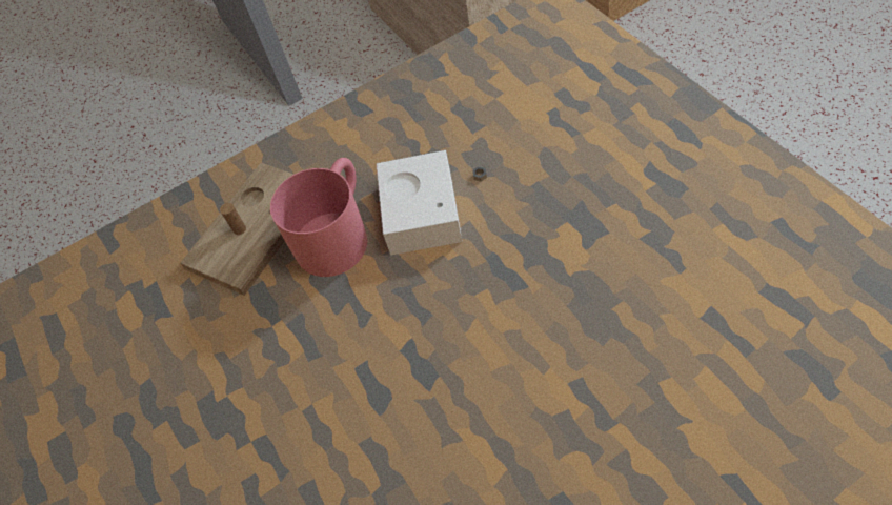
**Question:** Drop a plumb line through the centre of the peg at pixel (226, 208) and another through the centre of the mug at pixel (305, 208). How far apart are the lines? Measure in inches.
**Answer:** 3.7 in

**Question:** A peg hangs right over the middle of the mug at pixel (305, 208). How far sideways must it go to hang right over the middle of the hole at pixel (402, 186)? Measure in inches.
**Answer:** 3.3 in

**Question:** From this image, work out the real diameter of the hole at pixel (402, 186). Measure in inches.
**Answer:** 1.4 in

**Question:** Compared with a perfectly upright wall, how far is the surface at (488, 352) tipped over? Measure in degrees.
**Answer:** 90°

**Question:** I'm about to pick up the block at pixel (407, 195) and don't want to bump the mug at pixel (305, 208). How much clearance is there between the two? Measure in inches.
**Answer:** 0.8 in

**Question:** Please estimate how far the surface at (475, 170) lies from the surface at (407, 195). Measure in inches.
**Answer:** 3.1 in

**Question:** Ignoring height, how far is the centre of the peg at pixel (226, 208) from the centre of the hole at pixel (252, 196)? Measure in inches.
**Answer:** 1.6 in

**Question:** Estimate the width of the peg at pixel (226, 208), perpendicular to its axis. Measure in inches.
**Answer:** 0.5 in

